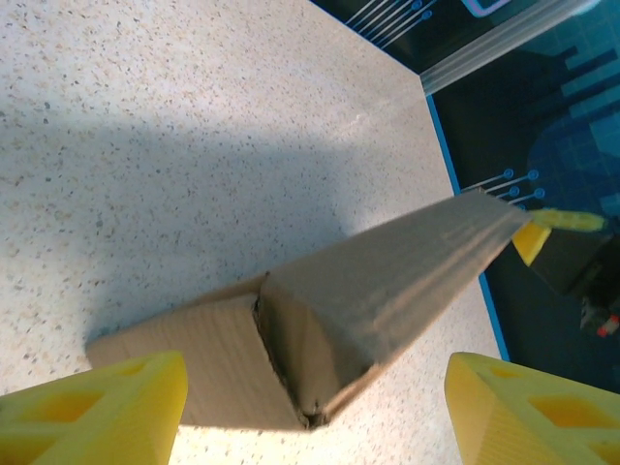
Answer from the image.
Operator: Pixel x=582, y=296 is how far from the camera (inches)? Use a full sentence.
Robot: The estimated depth of pixel x=582, y=296 from the camera is 11.4 inches.
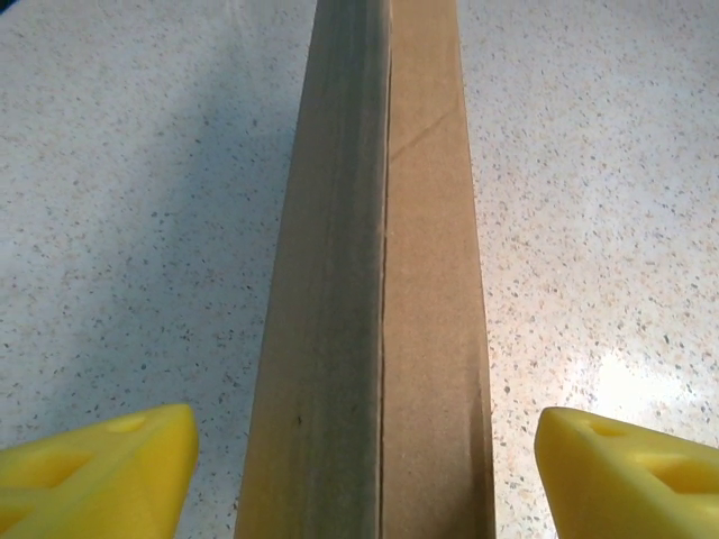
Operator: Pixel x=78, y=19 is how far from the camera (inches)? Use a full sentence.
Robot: The estimated depth of pixel x=78, y=19 from the camera is 16.1 inches.
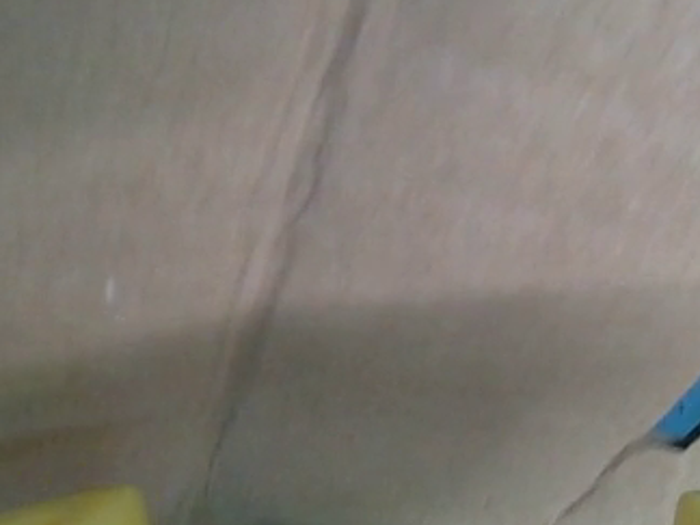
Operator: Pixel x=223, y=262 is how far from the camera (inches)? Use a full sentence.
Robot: The estimated depth of pixel x=223, y=262 from the camera is 3.4 inches.
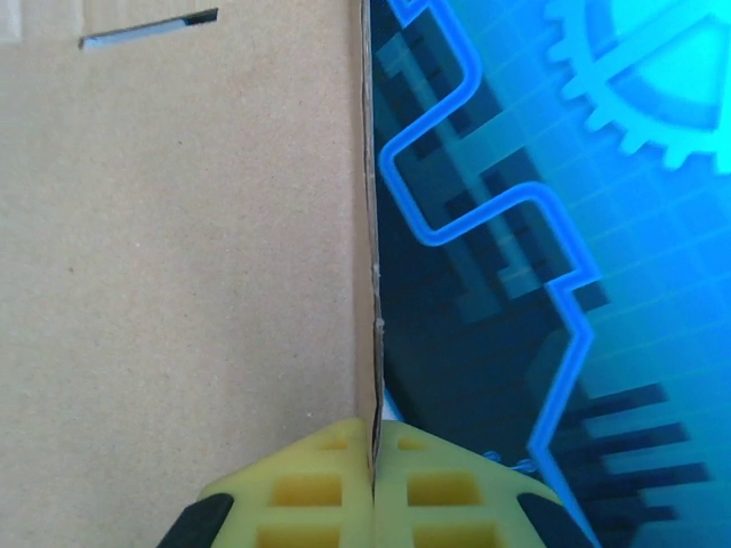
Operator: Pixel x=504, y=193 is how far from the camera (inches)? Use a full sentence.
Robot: The estimated depth of pixel x=504, y=193 from the camera is 18.0 inches.
